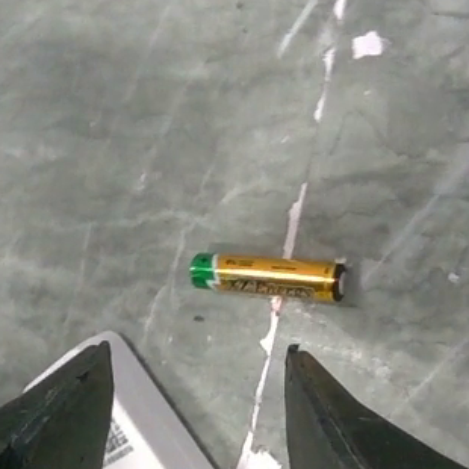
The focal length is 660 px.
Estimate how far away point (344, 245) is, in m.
0.173
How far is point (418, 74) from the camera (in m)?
0.155
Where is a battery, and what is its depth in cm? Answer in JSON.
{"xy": [238, 274], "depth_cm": 17.8}
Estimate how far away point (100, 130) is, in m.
0.198
